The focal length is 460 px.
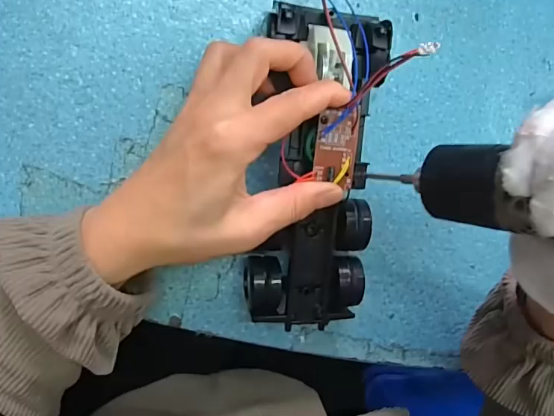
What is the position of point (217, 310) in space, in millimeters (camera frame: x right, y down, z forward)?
(-40, 67, 296)

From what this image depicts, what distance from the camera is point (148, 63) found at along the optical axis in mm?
259

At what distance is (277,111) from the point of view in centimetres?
21.1

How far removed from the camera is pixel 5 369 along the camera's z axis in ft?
0.73

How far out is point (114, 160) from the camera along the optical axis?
0.27 metres

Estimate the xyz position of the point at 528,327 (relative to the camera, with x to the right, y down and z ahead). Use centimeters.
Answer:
(13.4, 6.6, 21.6)

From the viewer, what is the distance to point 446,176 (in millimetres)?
183

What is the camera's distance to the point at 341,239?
27.8 cm

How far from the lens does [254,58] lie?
214 mm

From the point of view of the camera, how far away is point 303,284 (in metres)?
0.28

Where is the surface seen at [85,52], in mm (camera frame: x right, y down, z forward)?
(-117, -91, 249)

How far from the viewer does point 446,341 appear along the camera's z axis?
345mm
